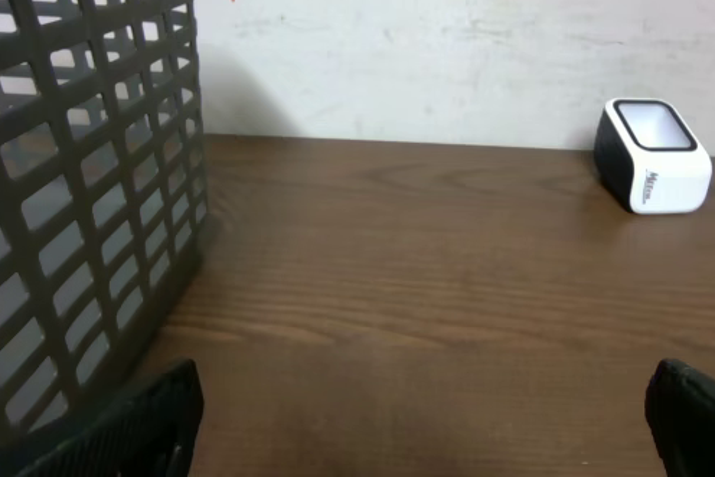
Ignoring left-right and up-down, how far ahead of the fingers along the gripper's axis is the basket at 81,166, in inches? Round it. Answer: About 5 inches, forward only.
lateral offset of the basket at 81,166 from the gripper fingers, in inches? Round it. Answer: 6 inches left, roughly.
